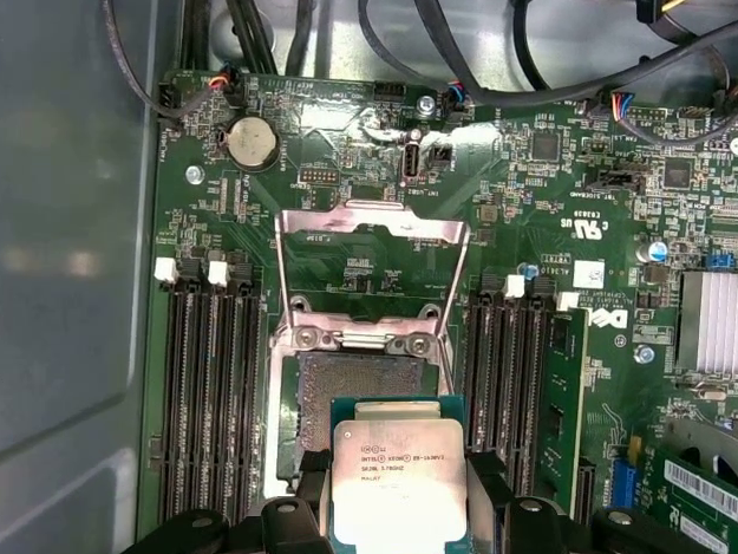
Distance from the cpu near (399,487) to the point at (540,397)? No need to be exact.
About 8 cm, straight-line.
Please tell me the depth of the point at (498,434) as seen from the camera. No need to be exact.
Depth: 19 cm.
What's the distance to the cpu near (399,487) from the camera position? No need to be exact.
14 cm from the camera.
